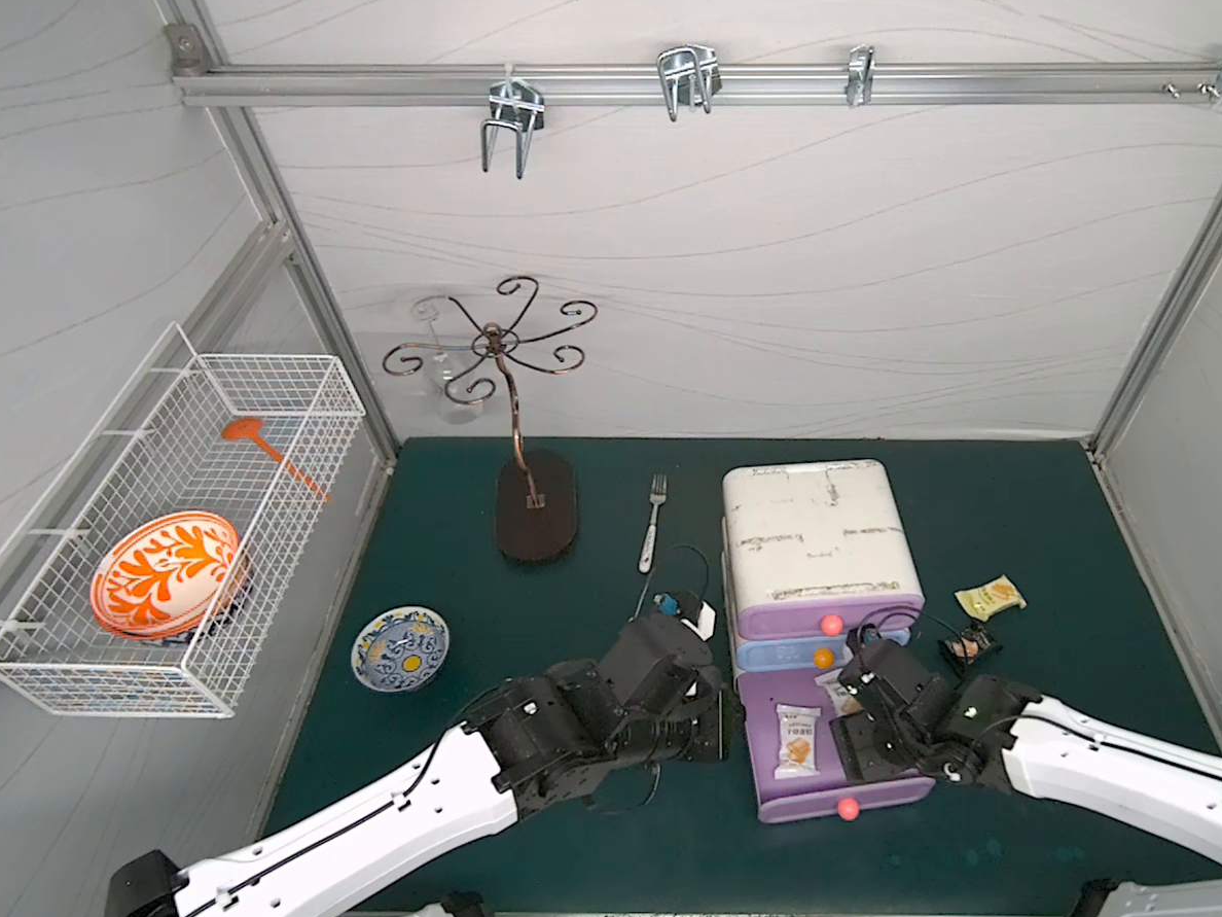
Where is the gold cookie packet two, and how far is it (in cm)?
(983, 602), 103.1 cm
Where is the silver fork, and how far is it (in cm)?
(657, 492), 116.2 cm
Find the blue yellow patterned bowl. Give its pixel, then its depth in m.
(400, 648), 0.975 m
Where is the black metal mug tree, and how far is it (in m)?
(535, 501), 1.129 m
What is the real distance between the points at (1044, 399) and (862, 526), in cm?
55.5
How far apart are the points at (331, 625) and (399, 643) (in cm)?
16.4
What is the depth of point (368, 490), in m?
1.21
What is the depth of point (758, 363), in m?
1.15
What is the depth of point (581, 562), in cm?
109.9
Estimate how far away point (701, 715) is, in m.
0.65
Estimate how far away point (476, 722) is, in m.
0.50
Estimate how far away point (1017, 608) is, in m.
1.03
